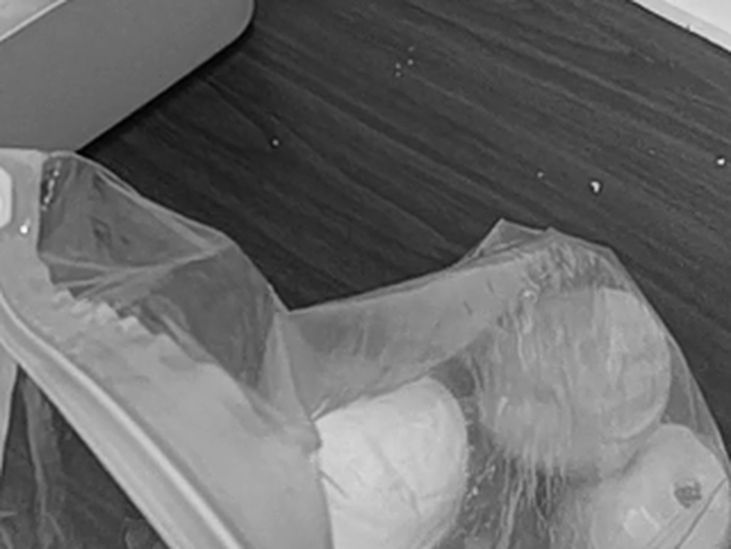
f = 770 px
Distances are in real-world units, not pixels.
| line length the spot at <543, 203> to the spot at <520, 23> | 14 cm. |
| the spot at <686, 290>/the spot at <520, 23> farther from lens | The spot at <520, 23>. |
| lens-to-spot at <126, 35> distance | 37 cm. |
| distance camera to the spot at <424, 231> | 40 cm. |
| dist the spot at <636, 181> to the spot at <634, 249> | 5 cm. |
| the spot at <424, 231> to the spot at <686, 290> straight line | 14 cm. |
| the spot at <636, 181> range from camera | 42 cm. |
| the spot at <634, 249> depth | 40 cm. |
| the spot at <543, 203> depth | 41 cm. |
